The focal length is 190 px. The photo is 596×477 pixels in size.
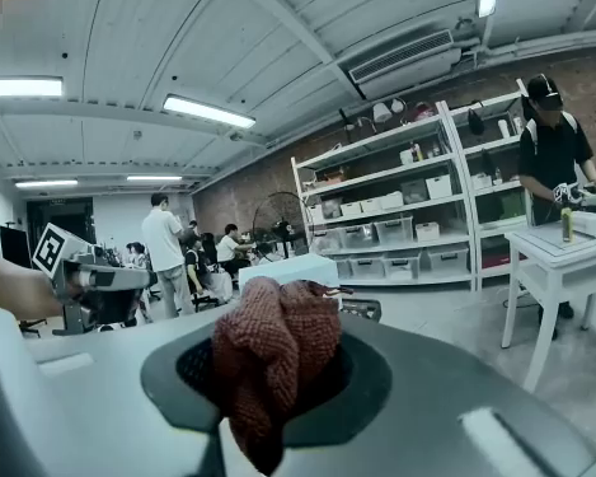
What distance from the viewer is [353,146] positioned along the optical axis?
82.97 inches

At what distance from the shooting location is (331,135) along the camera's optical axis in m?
2.849

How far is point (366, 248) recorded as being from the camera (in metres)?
2.298

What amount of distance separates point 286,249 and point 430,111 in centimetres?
220.7

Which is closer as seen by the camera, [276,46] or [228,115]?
[276,46]

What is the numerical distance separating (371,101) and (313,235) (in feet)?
6.932

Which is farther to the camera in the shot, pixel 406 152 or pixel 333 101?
pixel 333 101

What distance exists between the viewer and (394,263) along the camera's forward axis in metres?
2.107

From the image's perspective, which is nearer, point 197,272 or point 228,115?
point 228,115

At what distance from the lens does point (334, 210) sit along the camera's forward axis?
2.428 m

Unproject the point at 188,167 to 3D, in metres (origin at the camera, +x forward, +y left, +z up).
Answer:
(4.103, 2.728, 1.743)

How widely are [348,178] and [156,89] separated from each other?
2698mm

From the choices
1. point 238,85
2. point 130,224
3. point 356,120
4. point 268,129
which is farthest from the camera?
point 130,224

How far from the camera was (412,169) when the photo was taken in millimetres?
1937

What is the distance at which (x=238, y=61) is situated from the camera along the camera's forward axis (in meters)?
1.436

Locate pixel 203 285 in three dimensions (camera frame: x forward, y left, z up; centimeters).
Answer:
(267.9, 139.1, -74.2)

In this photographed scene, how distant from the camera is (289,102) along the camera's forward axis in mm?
2461

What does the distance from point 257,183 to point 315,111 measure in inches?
74.60

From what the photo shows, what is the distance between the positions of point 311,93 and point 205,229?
472.5cm

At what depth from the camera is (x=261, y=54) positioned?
4.623 ft

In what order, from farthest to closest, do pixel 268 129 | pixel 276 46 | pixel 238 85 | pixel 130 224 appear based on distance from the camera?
pixel 130 224
pixel 268 129
pixel 238 85
pixel 276 46

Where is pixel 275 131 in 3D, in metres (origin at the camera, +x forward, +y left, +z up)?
(3.352, 0.414, 2.073)

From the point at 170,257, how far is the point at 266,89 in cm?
239.2
